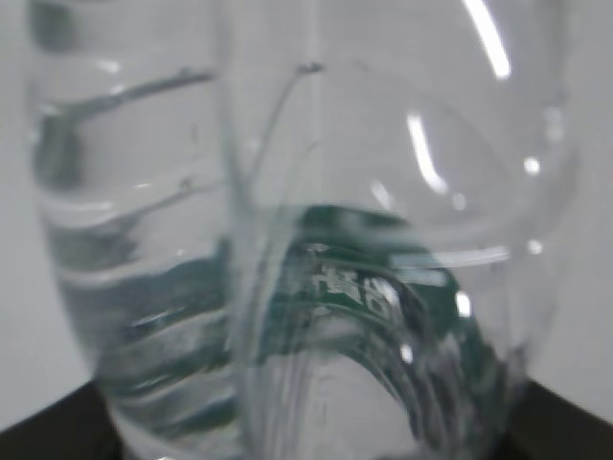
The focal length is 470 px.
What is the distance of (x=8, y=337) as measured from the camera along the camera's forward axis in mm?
265

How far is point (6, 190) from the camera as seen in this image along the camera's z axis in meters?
0.26

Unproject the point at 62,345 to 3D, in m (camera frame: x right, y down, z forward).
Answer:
(-0.165, 0.089, 0.317)

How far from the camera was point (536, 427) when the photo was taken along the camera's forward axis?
0.07 metres

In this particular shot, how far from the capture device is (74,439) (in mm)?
62

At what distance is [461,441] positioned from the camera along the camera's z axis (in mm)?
79

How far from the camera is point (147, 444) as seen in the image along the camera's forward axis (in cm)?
7.4

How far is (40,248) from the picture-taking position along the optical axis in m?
0.29

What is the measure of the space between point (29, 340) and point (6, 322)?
0.082 ft

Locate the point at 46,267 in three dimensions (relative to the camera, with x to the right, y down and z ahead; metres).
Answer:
(-0.165, 0.035, 0.299)

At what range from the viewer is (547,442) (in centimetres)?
6.1

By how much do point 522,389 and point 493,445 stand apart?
1.6cm

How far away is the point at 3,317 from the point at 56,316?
0.05 m

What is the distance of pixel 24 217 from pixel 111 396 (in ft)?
0.80

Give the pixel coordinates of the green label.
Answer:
[354, 287]
